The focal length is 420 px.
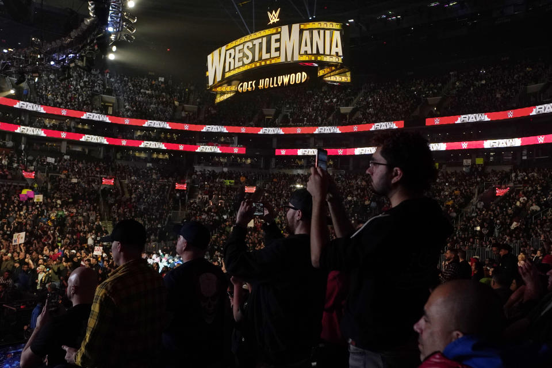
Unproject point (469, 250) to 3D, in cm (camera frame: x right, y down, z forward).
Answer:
(836, 287, 1798)

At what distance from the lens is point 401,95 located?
38531mm

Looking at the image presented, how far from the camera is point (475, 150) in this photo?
34062 millimetres

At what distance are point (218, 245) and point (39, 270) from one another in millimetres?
9323

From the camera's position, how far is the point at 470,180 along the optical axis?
29062mm

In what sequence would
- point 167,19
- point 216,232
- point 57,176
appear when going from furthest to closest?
point 167,19 → point 57,176 → point 216,232

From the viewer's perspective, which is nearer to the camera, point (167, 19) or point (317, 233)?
point (317, 233)

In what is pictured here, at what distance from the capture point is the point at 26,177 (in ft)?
95.7

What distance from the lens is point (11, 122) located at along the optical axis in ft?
122

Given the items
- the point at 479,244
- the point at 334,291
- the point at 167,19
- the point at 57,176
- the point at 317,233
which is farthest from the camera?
the point at 167,19

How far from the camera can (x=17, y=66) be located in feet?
69.0

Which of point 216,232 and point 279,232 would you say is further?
point 216,232

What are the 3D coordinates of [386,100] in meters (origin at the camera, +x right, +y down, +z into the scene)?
(10.34, -7.86, 39.09)

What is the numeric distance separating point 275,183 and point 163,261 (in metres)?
24.3

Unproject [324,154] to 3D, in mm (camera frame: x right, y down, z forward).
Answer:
(336, -203, 2912)

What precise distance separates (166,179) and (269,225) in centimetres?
3714

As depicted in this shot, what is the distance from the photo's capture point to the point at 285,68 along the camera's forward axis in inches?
969

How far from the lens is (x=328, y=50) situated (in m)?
23.4

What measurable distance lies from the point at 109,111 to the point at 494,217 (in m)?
38.5

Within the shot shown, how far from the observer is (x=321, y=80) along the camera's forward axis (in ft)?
83.8

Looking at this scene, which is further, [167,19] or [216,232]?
[167,19]

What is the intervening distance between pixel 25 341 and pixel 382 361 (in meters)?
9.58

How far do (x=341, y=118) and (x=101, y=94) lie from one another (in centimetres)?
2540
